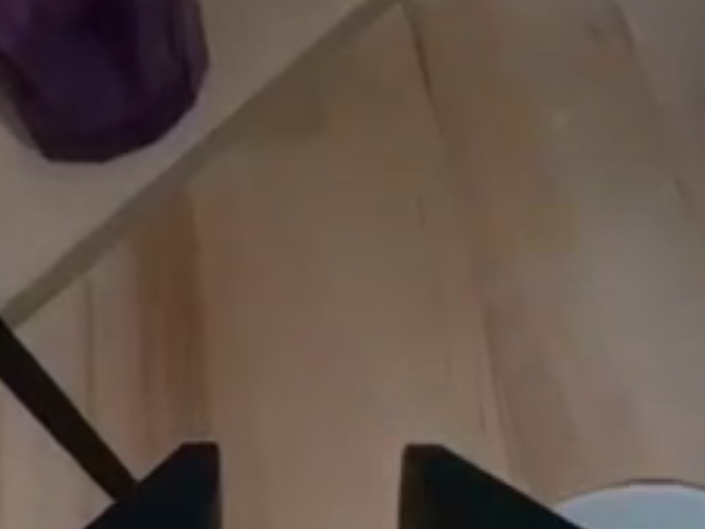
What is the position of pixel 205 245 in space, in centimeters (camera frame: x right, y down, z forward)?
(-6.4, -0.8, 43.4)

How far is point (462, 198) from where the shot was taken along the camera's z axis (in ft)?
1.42

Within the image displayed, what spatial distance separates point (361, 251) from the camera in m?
0.42

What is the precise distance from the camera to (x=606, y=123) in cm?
44.6

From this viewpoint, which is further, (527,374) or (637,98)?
(637,98)

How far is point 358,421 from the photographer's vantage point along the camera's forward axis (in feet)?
1.25

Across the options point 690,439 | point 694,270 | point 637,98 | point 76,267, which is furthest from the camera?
point 637,98

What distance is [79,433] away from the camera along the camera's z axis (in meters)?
0.31

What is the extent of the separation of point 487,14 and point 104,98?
27.5 centimetres

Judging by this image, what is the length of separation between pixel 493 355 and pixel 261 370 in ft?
0.29

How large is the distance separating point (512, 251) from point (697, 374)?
8.4 cm

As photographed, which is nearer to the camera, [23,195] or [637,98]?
[23,195]

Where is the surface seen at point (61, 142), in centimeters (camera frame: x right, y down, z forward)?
(-7.8, -3.3, 26.6)

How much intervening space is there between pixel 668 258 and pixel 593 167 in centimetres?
5.2

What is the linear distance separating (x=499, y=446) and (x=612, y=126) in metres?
0.15

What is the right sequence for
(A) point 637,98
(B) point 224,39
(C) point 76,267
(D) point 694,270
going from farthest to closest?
(A) point 637,98, (D) point 694,270, (B) point 224,39, (C) point 76,267

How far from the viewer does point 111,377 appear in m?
0.40

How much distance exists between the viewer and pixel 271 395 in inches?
15.43

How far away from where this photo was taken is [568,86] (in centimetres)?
46.0

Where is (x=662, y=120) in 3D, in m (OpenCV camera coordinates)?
(0.127, -0.059, 0.444)

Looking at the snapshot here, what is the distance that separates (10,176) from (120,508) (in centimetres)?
21.1

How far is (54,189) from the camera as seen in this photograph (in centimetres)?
27.3
